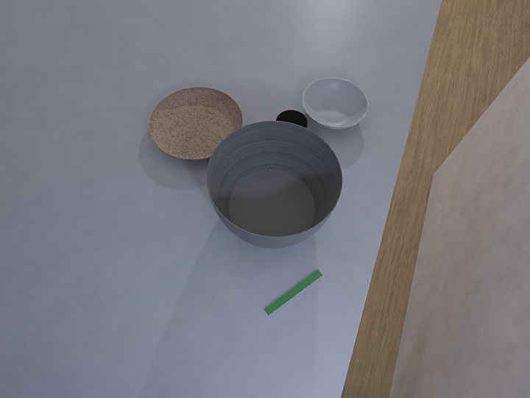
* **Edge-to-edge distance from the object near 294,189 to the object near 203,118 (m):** 0.053 m
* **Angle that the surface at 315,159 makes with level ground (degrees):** 78°
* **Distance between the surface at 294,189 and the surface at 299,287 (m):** 0.178 m
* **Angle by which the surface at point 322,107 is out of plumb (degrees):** 90°
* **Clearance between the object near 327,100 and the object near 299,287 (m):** 0.279 m
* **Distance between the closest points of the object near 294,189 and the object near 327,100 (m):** 0.099 m
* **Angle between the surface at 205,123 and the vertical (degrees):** 90°
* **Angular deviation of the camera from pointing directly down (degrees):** 28°
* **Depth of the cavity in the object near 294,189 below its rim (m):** 0.109 m
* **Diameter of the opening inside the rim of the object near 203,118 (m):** 0.183 m
